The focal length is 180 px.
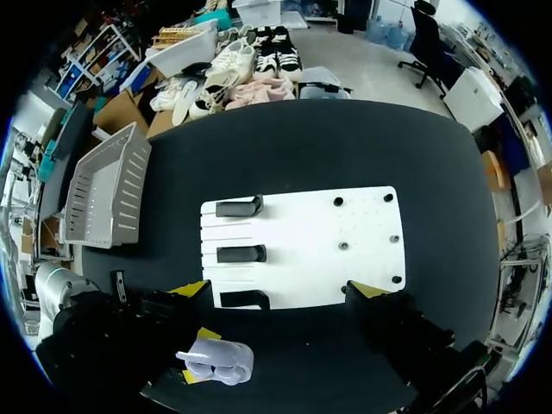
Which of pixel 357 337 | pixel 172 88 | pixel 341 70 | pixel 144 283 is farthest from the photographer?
pixel 341 70

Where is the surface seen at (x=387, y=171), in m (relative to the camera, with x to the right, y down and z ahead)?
(0.175, -0.074, 0.251)

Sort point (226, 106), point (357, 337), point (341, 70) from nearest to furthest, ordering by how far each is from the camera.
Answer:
point (357, 337)
point (226, 106)
point (341, 70)

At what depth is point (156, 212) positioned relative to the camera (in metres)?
0.279

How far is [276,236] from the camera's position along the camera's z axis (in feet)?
0.797

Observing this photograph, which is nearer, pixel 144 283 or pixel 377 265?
pixel 377 265

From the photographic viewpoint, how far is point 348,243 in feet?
0.758

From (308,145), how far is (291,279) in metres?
0.203

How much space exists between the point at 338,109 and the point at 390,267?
0.283 m

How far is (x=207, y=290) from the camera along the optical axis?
3.77 inches

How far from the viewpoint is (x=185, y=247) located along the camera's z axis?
10.26 inches

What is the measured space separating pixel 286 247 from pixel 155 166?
30.6 cm

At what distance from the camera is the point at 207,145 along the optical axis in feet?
0.955

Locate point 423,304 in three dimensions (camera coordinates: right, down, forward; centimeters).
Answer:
(24.0, 14.8, 20.8)

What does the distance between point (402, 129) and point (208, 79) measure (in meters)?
0.628

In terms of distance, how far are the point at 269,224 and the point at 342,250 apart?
105 millimetres

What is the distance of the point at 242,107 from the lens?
0.988 feet

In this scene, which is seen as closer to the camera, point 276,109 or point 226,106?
point 276,109

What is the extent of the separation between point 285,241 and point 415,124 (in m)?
0.353

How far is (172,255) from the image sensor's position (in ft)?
0.855

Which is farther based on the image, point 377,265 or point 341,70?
point 341,70

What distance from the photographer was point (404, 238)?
0.757ft

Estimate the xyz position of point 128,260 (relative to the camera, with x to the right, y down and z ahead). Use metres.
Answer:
(-0.308, 0.089, 0.269)
